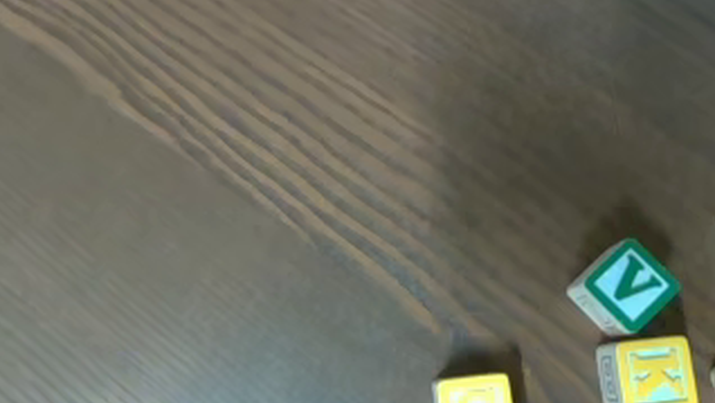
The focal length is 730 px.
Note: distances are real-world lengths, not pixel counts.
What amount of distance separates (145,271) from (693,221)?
0.262 meters

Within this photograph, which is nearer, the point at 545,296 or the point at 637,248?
the point at 637,248

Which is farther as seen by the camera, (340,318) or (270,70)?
(270,70)

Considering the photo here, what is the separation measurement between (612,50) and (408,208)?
0.420 feet

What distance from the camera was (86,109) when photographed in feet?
1.217

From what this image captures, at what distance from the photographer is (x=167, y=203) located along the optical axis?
1.174ft

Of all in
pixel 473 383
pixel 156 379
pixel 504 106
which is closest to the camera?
pixel 473 383

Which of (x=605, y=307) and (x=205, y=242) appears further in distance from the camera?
(x=205, y=242)

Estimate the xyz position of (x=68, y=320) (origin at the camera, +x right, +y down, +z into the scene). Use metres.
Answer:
(-0.141, 0.058, 0.346)

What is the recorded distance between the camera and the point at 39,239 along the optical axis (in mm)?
356

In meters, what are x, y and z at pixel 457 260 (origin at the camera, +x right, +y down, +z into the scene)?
(0.047, 0.028, 0.347)

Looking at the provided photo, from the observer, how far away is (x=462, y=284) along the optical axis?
1.129 ft

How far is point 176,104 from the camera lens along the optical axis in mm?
370

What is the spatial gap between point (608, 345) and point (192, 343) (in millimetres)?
189

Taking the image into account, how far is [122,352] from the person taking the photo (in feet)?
1.120

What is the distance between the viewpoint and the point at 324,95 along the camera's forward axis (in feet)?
1.208

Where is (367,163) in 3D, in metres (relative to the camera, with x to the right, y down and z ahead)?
(0.004, -0.018, 0.359)

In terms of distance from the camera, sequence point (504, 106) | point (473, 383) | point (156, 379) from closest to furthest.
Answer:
point (473, 383)
point (156, 379)
point (504, 106)

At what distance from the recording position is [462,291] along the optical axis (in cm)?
34.3

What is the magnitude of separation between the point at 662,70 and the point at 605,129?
0.041m

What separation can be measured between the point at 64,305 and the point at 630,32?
0.308 meters

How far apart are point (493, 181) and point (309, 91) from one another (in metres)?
0.101

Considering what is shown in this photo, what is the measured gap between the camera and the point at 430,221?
352 mm
